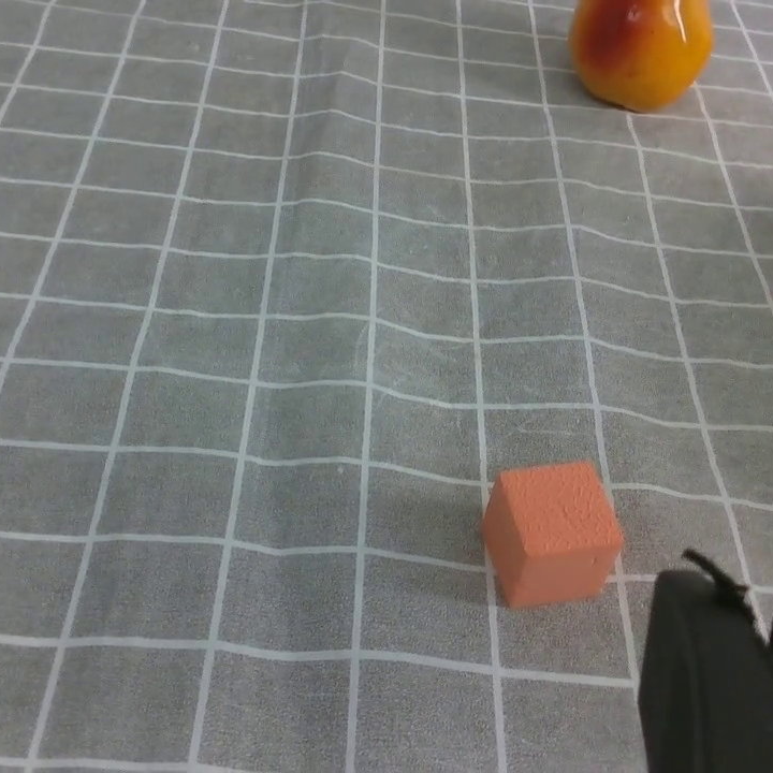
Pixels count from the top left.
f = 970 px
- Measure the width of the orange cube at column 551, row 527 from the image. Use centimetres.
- My estimate is 4.8 cm.
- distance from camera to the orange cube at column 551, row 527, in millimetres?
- Approximately 325 mm.
